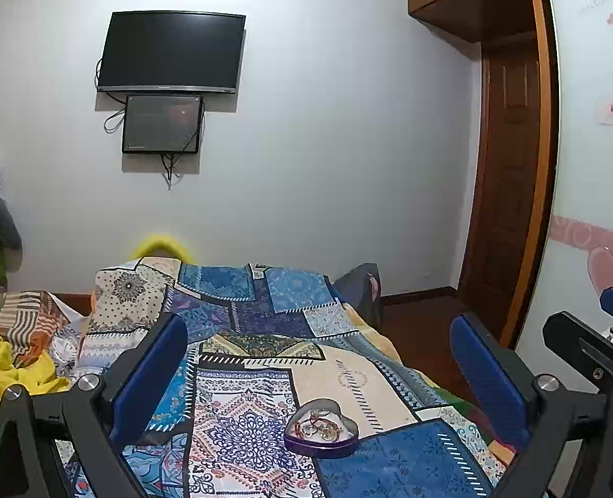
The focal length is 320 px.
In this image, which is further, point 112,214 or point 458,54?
point 458,54

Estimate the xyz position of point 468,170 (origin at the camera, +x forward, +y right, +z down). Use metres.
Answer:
(2.119, 1.228, -0.580)

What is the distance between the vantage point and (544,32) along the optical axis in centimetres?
77.5

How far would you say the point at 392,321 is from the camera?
197.4cm

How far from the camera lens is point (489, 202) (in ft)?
6.36

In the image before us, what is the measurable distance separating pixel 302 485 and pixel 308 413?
12.1 cm

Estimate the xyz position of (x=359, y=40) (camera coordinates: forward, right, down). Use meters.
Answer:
(1.570, 0.309, -1.239)

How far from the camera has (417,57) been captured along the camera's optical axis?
1.72 m

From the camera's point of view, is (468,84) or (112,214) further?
(468,84)

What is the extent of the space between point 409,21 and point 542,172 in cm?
141.7

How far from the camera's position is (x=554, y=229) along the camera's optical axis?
97.0 cm

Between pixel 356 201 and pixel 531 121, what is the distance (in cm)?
128.0

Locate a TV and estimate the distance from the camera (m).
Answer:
[172, 51], 1.220 m

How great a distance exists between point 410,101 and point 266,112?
37.39 inches

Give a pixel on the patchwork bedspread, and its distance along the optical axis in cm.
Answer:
(401, 476), 32.0 cm

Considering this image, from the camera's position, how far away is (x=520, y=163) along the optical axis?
1637 mm

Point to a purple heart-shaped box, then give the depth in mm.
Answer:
[322, 437], 382 mm

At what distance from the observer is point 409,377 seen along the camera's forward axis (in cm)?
55.0

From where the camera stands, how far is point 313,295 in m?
1.00

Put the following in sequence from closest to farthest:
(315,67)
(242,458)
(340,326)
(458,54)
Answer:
(242,458), (340,326), (315,67), (458,54)
